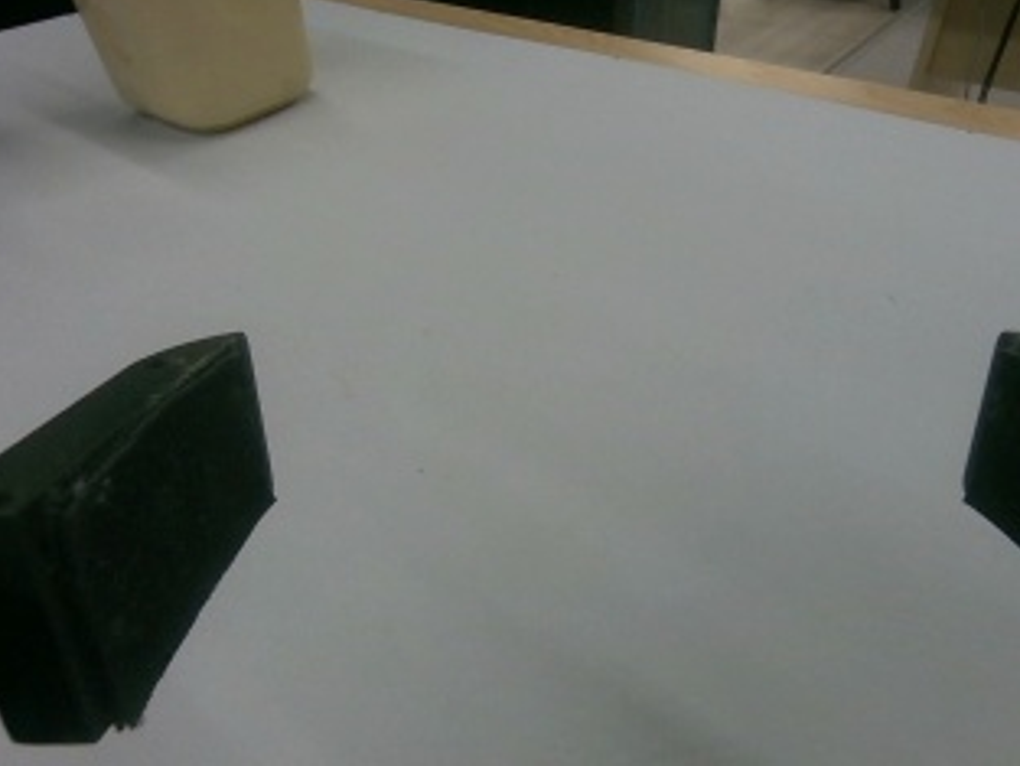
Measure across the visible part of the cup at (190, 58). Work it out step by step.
True span ≈ 10.1 cm
Opposite edges: (99, 58), (307, 58)
Span in pixels = 307 - 99 = 208 px
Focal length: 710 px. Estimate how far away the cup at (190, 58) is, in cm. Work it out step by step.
Distance = focal length * true span / span in pixels = 710 * 10.1 / 208 = 34.5 cm
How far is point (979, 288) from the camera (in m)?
0.243
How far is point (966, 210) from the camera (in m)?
0.284
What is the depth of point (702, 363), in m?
0.218
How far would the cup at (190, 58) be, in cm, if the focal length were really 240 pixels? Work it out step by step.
Distance = focal length * true span / span in pixels = 240 * 10.1 / 208 = 11.7 cm
